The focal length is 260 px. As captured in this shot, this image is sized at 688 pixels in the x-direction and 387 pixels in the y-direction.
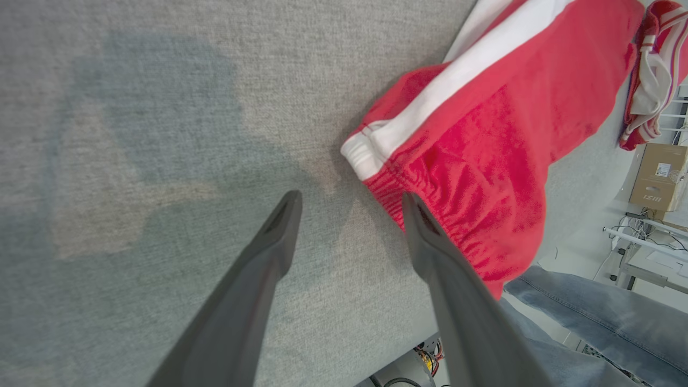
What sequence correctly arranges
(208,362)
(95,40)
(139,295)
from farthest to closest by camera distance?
1. (139,295)
2. (95,40)
3. (208,362)

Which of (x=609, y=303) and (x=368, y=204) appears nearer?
(x=368, y=204)

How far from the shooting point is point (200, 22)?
0.093 meters

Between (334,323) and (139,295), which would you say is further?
(334,323)

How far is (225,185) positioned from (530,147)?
18.7 centimetres

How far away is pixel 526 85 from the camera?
17.0 centimetres

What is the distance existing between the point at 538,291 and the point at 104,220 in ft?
3.337

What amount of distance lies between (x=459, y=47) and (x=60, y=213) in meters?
0.201

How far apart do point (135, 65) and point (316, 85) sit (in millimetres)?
68

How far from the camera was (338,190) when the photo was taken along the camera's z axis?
141 millimetres

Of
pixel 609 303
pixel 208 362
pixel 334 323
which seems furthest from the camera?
pixel 609 303

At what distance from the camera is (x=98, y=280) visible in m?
0.097

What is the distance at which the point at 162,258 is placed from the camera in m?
0.107

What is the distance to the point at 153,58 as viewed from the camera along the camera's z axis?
8.9 centimetres

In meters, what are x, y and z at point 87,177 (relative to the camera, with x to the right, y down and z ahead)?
(-0.089, -0.002, 0.088)

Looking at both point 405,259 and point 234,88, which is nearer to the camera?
point 234,88

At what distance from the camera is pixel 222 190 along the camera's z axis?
0.366 ft

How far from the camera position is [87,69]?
8.1 cm

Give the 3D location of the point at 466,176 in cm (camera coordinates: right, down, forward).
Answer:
(7.4, -0.5, 15.7)

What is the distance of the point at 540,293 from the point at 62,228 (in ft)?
3.368

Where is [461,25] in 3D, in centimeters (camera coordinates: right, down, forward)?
(7.1, -9.7, 15.7)

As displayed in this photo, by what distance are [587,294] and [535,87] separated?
0.814m

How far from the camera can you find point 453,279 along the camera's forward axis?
0.230 ft
